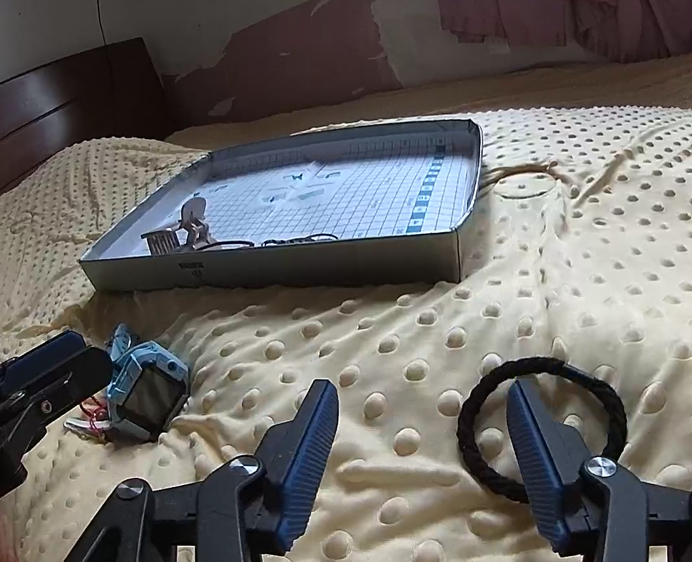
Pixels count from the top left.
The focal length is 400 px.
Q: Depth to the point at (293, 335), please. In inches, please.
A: 7.9
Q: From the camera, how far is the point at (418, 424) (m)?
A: 0.138
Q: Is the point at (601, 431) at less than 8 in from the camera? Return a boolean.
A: true
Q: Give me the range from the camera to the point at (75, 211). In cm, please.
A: 56.6
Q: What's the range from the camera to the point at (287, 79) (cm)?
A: 122.6
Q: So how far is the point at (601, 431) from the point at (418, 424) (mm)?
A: 65
